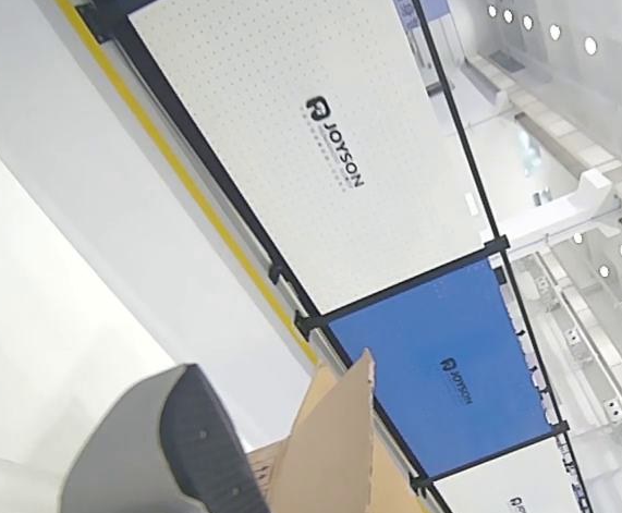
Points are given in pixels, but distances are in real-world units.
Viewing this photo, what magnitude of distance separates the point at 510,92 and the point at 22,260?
8.415 metres

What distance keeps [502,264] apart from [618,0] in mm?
4617

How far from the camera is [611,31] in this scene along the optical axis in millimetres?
5928

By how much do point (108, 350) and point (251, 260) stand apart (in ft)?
7.306

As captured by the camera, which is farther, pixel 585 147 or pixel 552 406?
pixel 585 147

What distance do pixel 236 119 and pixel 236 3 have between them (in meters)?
0.431

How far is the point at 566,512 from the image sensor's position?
3.589m

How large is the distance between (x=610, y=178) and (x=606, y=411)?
3.220 metres

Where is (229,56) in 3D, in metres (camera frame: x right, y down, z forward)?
(-0.306, -0.787, 2.469)

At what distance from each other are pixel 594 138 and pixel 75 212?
723.7cm

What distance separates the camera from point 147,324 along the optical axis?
187.0 cm

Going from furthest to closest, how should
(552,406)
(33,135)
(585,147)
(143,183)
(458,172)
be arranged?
(585,147) > (552,406) > (458,172) > (143,183) > (33,135)

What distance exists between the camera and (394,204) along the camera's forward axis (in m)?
2.688

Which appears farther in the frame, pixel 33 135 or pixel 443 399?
pixel 443 399

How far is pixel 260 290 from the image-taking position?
9.062 ft

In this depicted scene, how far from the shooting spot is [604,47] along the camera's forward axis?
20.539 ft

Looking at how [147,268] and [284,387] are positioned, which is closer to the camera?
[147,268]

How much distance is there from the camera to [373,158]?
259.7 centimetres

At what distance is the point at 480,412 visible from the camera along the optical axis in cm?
329.7

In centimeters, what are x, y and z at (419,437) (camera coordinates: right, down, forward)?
(71.2, 123.3, 345.6)

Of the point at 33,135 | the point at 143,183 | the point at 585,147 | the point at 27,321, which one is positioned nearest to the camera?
the point at 27,321

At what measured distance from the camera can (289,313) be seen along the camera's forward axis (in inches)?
116.37

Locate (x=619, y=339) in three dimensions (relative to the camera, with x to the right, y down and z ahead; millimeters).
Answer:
(4383, 1067, 6747)
